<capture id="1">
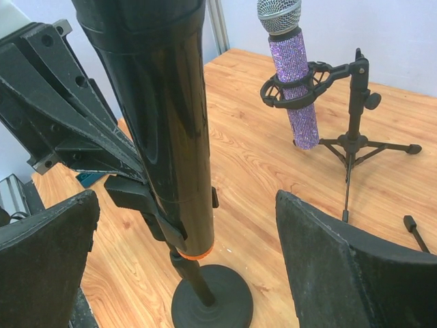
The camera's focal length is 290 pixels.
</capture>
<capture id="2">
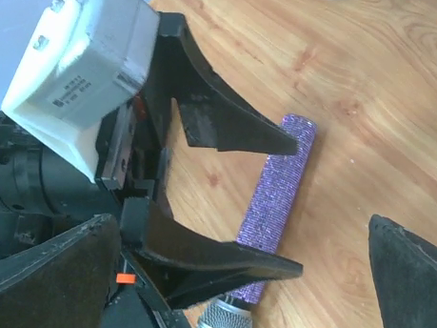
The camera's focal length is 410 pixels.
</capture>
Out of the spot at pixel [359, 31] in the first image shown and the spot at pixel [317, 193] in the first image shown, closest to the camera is the spot at pixel [317, 193] in the first image shown.
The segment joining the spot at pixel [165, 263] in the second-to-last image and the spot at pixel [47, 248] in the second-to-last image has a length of 38.4 cm.
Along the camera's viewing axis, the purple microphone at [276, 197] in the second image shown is 38.1 cm out.
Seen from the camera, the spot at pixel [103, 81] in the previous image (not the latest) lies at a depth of 75.6 cm.
